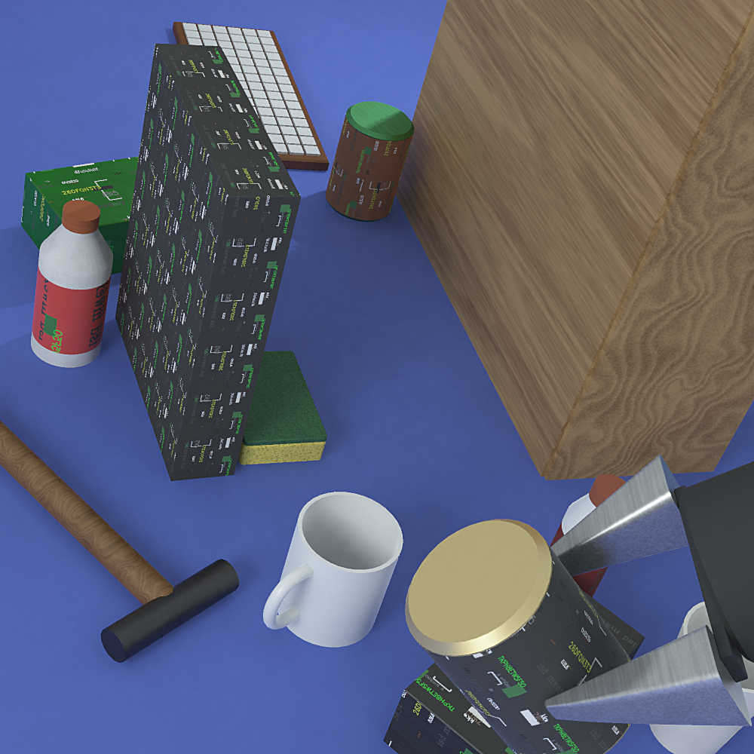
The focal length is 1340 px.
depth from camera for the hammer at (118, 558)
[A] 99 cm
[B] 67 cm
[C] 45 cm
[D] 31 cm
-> [A] 99 cm
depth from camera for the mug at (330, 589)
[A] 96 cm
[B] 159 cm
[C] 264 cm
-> [A] 96 cm
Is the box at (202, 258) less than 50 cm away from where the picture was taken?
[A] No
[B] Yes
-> [A] No
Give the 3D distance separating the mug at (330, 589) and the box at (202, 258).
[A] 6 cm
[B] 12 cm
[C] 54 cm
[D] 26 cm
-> [D] 26 cm
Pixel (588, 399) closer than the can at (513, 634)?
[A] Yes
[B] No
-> [B] No
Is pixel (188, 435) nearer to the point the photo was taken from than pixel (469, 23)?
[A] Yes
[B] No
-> [A] Yes
